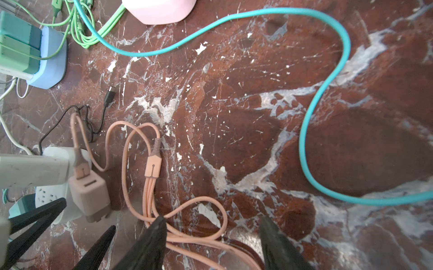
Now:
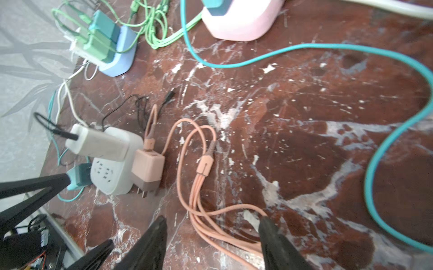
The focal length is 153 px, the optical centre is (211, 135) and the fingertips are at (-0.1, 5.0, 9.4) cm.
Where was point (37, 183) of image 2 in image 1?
out of view
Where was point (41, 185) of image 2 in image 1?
out of view
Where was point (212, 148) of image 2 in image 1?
[158, 146]
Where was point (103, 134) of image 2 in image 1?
[27, 159]
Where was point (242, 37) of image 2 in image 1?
[170, 19]
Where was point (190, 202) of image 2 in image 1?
[143, 210]
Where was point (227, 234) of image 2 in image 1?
[185, 234]
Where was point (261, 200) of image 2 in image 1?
[212, 189]
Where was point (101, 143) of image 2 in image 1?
[24, 169]
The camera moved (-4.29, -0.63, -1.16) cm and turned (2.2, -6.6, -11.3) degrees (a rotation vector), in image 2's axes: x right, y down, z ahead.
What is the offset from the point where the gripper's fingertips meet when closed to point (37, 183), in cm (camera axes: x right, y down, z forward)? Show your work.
Match in image 1: out of view, so can't triangulate
Depth by eye ≈ 13.9 cm
Right of the camera ≈ -15.9 cm
Down from the camera ≈ 4.0 cm
From the fingertips = (right, down, depth) − fingertips = (-15.9, 4.0, 13.9) − (-0.1, 5.0, 9.4) = (-15.8, -1.0, 4.5) cm
If I closed now, would that point be between the fingertips? no
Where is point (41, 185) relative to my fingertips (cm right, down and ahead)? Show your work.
Match in image 1: out of view, so can't triangulate
Depth by eye ≈ 14.2 cm
Right of the camera ≈ -15.8 cm
Down from the camera ≈ 4.3 cm
From the fingertips = (right, down, depth) − fingertips = (-15.8, 4.3, 14.2) − (-0.1, 5.0, 9.4) = (-15.7, -0.7, 4.8) cm
If I closed now, would that point be between the fingertips? no
